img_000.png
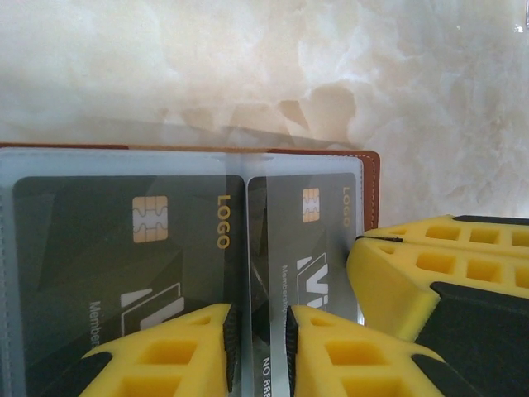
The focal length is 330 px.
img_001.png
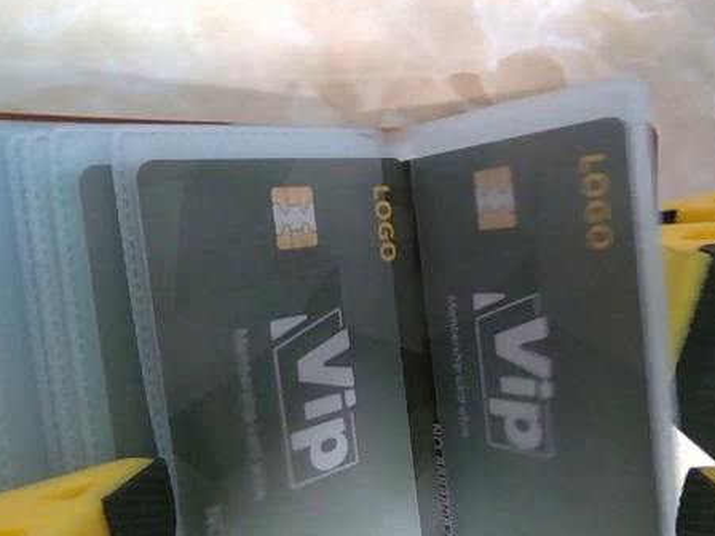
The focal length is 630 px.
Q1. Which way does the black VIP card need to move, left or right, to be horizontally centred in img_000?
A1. Right.

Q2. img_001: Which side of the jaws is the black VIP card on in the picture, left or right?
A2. Right.

